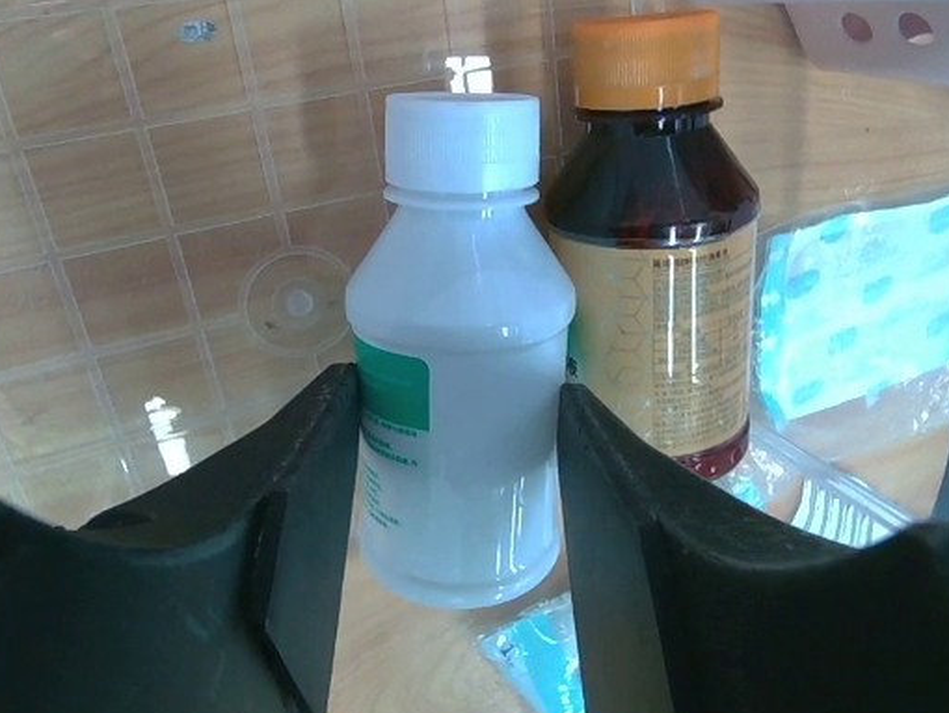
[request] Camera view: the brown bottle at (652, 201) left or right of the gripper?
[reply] Right for the brown bottle at (652, 201).
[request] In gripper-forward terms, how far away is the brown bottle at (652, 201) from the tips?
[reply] 1.0in ahead.
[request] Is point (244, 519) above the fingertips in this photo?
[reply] No.
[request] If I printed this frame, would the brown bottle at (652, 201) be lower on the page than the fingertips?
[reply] No.
